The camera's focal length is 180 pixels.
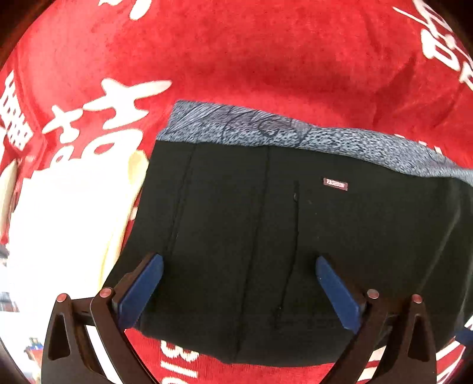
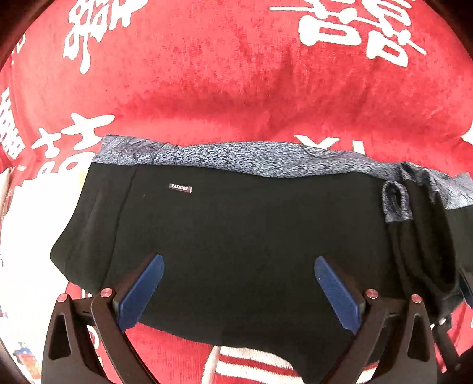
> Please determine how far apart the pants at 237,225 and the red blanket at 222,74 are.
18.4 cm
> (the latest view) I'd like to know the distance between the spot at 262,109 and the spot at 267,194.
12.5 cm
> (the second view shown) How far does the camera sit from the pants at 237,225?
18.0 cm
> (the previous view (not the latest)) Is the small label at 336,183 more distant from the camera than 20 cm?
no
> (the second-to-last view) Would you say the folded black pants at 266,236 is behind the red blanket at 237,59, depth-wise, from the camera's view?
no
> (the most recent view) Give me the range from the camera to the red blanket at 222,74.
18.8 cm
